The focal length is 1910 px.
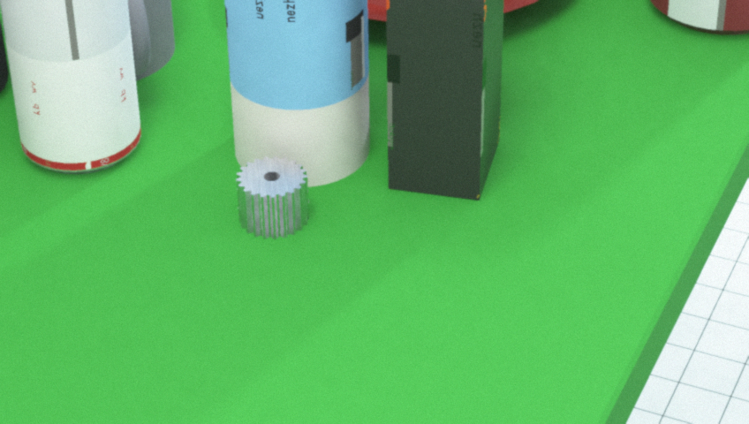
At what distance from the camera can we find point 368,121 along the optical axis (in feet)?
2.746

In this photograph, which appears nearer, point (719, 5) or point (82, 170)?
point (82, 170)

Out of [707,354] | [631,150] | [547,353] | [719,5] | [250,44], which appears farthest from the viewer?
[707,354]

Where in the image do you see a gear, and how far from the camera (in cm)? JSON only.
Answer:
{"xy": [273, 197], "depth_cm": 78.2}

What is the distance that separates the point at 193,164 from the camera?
840 mm

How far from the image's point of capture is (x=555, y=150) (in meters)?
0.845

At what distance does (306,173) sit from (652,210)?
148mm

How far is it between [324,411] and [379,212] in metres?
0.126

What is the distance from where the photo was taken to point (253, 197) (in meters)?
0.784

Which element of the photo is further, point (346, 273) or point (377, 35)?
point (377, 35)

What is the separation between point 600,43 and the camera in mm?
917

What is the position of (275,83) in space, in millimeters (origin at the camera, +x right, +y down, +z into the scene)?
(-41, -54, 795)

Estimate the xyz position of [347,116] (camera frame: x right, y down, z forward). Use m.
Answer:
(-0.011, -0.041, 0.813)

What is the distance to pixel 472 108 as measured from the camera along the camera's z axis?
30.99 inches

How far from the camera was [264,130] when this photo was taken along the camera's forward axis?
2.663 ft

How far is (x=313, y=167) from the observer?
819 mm

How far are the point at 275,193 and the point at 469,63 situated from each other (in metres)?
0.096

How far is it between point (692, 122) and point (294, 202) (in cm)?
19.4
